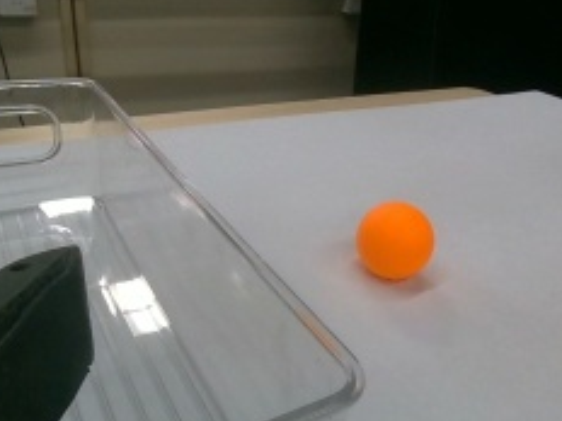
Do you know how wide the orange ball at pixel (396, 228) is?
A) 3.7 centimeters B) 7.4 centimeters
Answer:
A
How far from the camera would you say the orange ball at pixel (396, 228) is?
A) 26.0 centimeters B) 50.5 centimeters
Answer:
A
